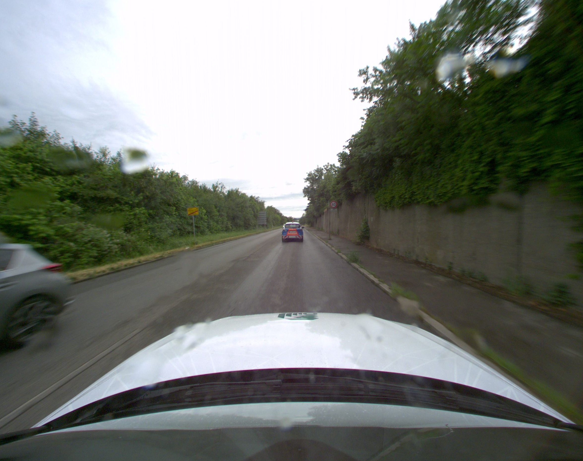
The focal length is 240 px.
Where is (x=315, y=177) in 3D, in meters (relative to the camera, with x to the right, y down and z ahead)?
(4.51, -10.04, 45.82)

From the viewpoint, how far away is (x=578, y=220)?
11.6 feet

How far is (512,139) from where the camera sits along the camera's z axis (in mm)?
4299

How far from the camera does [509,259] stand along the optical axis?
15.5 feet

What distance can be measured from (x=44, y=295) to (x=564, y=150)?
789cm

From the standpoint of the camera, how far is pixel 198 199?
28058mm

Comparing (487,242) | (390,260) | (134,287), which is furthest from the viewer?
(390,260)

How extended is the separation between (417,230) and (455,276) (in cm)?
287

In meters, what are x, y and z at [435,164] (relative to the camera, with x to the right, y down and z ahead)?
(4.26, -1.92, 7.02)

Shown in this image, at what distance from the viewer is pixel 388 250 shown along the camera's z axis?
430 inches

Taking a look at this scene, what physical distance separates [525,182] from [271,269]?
6.43 metres

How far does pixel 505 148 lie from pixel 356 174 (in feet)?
31.0

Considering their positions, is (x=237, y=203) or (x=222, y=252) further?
(x=237, y=203)

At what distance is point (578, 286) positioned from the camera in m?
3.53

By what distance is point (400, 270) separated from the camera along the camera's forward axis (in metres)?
6.92

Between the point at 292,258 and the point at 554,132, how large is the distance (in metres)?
8.08

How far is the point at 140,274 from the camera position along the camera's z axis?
824cm

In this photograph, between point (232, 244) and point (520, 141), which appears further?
point (232, 244)

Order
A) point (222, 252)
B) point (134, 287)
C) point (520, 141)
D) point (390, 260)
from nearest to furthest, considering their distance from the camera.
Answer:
point (520, 141) → point (134, 287) → point (390, 260) → point (222, 252)

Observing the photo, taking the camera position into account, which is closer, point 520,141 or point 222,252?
point 520,141

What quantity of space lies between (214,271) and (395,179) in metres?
7.75

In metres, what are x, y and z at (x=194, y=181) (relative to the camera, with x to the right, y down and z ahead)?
(-13.76, -6.83, 34.17)

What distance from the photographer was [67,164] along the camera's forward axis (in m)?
16.7
